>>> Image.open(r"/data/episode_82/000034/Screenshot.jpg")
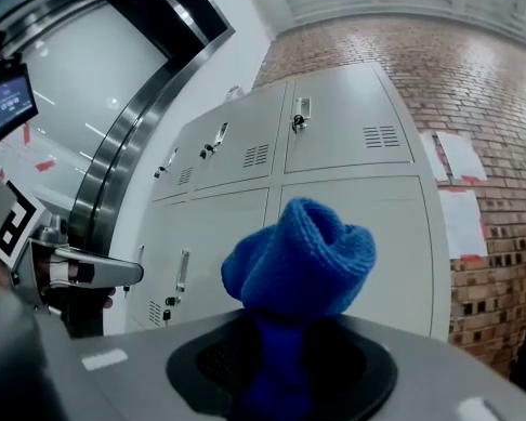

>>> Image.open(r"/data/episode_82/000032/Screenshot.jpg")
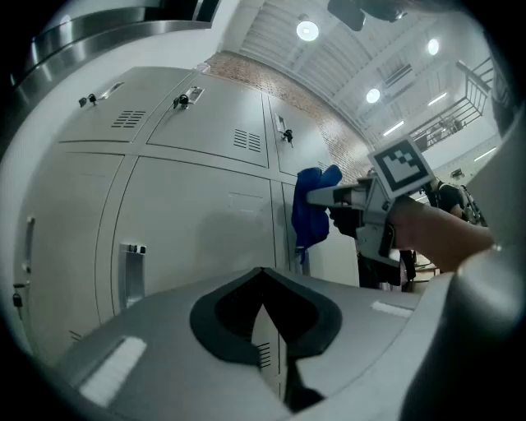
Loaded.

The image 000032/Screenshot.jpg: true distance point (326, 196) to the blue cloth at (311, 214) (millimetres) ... 49
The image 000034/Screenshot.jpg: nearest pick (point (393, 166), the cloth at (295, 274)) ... cloth at (295, 274)
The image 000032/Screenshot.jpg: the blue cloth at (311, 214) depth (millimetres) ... 218
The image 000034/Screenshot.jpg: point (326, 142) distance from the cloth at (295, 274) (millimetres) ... 344
